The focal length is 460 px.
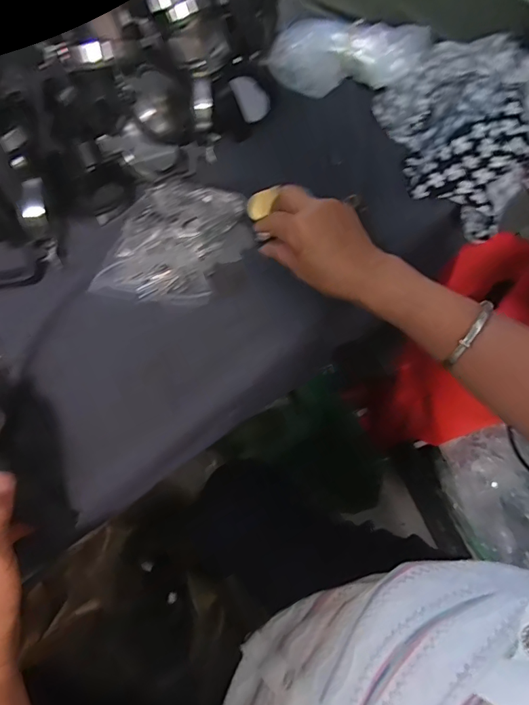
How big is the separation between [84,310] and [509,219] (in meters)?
0.871

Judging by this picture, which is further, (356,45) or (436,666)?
(356,45)

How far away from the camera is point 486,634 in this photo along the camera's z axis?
0.704 ft

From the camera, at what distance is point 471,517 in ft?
2.304

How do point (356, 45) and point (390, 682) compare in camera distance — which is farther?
point (356, 45)

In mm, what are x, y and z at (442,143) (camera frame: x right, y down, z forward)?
(186, -218, 480)

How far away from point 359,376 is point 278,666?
0.596 metres

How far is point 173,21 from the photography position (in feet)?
1.655

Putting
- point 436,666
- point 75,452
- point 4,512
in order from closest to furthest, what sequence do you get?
point 436,666 < point 4,512 < point 75,452

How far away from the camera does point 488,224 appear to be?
521 mm

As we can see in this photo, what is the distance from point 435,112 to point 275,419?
0.446 m

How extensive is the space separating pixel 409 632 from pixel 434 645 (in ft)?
0.058

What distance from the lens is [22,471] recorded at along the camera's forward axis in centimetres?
33.2

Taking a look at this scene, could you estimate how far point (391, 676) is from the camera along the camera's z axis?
0.225 m

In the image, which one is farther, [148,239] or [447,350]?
[148,239]

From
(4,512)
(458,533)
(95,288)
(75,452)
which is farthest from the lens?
(458,533)

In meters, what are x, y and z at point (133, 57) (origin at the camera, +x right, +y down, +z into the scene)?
(-0.127, -0.287, 0.447)

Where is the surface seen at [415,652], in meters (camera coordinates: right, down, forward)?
(0.075, 0.149, 0.228)

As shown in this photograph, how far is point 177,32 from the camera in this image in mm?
507

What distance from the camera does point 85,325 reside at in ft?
1.358

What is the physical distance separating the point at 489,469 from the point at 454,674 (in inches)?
23.16

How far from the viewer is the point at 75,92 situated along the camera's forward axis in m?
0.448

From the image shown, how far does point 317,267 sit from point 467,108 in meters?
0.251
